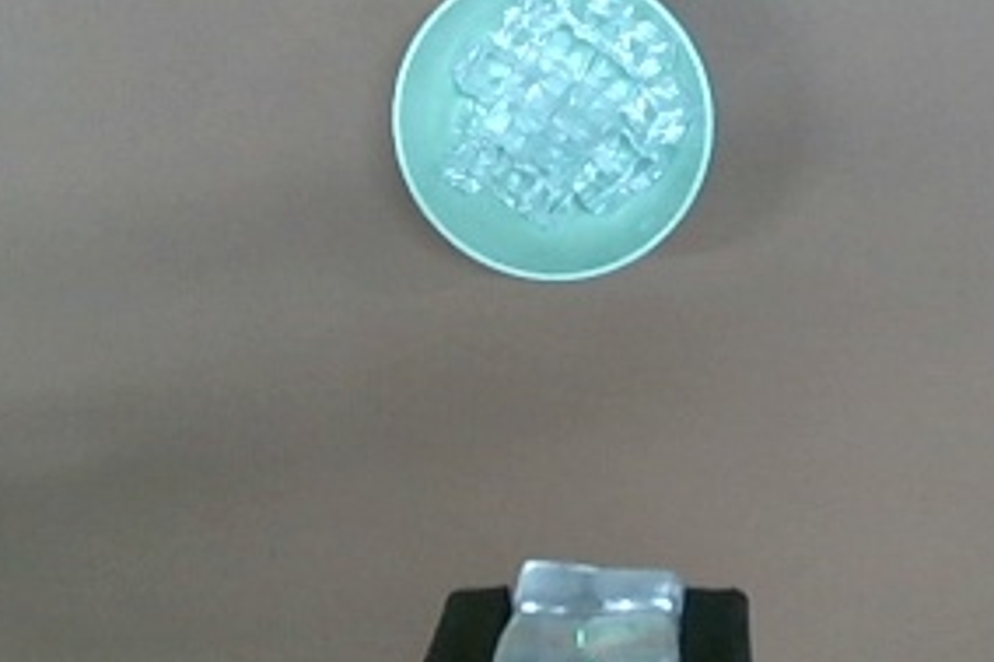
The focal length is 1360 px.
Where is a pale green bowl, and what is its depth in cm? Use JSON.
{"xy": [579, 250], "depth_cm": 59.1}
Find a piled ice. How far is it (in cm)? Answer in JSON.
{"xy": [572, 113], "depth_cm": 59.2}
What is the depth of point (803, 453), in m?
0.639
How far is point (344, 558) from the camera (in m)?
0.657
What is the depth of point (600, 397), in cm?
63.9
